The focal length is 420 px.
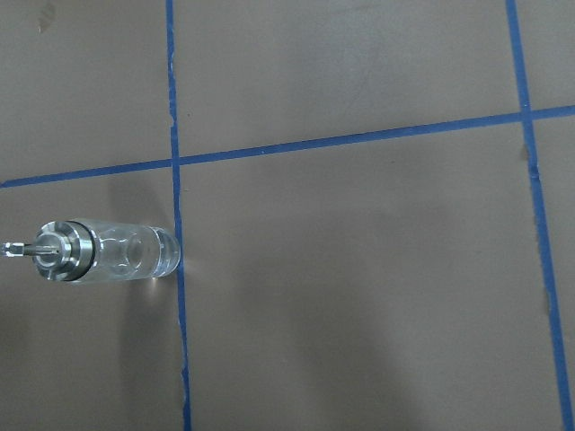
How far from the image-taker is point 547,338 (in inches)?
16.43

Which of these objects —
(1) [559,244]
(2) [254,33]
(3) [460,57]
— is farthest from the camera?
(2) [254,33]

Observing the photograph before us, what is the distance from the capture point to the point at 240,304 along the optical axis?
1.600 ft

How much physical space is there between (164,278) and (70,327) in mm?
146

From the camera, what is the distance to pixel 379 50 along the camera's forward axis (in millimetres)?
476

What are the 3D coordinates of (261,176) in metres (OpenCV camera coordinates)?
(-0.032, -0.045, 0.495)

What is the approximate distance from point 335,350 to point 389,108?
27.8 cm

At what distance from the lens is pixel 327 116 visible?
0.483m

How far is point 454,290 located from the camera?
1.443 ft

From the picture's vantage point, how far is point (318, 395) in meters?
0.461

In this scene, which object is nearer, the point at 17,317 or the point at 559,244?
the point at 559,244

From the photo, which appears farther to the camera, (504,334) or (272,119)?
(272,119)

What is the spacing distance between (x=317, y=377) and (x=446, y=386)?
0.136 metres

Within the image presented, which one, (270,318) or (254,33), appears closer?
(270,318)

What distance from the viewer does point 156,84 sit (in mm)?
535

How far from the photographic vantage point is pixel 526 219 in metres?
0.430

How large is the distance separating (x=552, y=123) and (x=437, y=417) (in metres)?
0.331

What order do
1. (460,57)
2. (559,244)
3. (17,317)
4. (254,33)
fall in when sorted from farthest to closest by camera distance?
(17,317), (254,33), (460,57), (559,244)

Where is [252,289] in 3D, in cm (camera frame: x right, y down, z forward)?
(-4.3, 8.8, 48.6)

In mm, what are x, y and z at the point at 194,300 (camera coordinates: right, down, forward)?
(-113, 104, 500)

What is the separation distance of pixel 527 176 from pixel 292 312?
291mm

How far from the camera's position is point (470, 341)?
0.432m

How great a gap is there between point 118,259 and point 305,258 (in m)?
0.199
